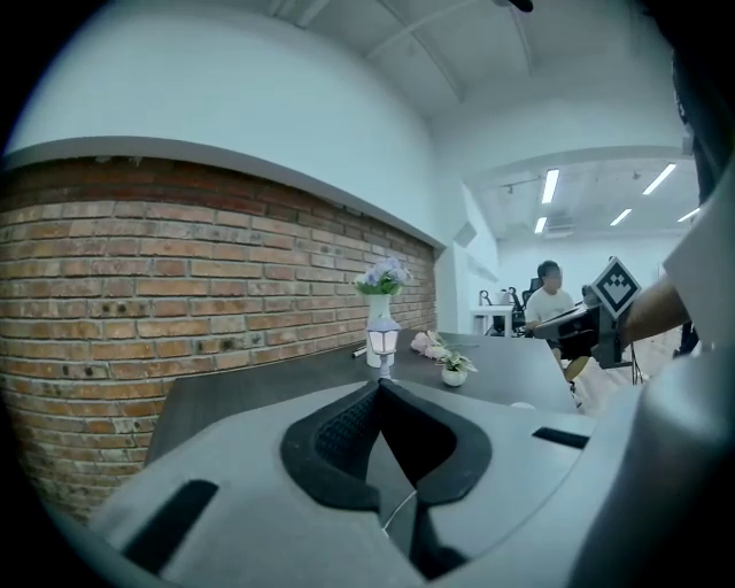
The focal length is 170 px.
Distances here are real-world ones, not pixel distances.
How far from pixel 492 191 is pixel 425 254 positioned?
2.638 metres

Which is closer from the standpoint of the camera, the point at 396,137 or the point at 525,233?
the point at 396,137

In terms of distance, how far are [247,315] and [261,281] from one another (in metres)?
0.123

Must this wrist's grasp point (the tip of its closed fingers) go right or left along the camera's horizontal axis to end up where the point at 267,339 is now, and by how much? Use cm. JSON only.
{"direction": "left", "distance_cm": 37.6}

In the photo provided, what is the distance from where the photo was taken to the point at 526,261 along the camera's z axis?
3798mm

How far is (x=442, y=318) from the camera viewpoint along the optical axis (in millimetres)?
1474

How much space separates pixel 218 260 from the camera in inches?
17.32

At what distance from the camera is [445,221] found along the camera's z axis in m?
1.426

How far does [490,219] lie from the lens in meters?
3.628

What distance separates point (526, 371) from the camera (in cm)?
37.5

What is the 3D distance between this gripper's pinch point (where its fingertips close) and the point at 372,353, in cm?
44.8

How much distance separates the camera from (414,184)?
3.546 ft

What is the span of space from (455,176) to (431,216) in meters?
0.627

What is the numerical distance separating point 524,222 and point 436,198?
4.236 meters

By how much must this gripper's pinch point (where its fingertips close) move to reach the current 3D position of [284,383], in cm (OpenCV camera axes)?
(-24.6, 18.6, 30.2)

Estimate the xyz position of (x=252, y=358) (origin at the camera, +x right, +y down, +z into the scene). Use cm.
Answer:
(-40.6, 21.7, 50.0)

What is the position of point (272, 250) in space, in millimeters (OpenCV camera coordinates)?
(-361, -160, 571)

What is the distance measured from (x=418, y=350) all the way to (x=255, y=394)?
1.838 feet

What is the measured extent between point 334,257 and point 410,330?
664 mm

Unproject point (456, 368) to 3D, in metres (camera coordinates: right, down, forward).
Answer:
(0.202, 0.175, 0.373)

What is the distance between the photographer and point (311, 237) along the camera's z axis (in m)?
0.687

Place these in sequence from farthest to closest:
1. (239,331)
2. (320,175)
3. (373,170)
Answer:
1. (373,170)
2. (320,175)
3. (239,331)

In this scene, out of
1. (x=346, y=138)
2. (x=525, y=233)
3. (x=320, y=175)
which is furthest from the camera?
(x=525, y=233)

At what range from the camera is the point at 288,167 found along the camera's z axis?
47.7 cm

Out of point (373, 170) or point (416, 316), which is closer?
point (373, 170)

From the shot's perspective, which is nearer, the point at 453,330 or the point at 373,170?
the point at 373,170

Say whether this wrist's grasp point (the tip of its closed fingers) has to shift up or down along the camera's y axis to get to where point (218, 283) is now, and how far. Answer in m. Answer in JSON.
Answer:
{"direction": "up", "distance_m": 0.091}
